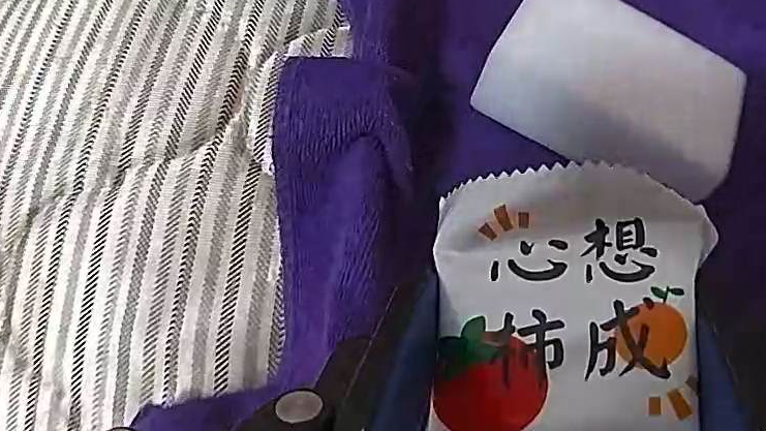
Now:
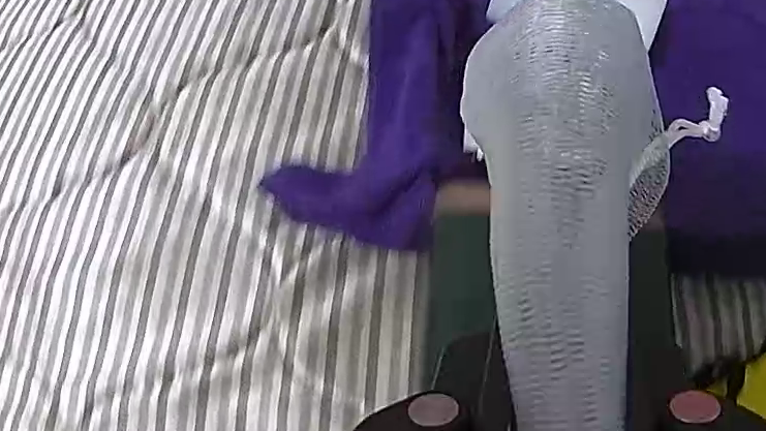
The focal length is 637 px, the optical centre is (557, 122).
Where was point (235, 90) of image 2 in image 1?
[98, 228]
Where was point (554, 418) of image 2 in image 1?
moved
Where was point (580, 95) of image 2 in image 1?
moved
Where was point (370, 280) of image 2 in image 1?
out of view
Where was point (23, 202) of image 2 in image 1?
out of view
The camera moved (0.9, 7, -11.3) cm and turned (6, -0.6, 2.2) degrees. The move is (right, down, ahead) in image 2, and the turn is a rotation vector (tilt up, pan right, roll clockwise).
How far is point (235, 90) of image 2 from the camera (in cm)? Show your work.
In image 1: (98, 228)
Lens distortion: too large to triangulate
Depth ≈ 27.2 cm
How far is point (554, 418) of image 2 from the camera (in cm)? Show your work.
In image 1: it moved, so can't triangulate
Depth ≈ 7.3 cm
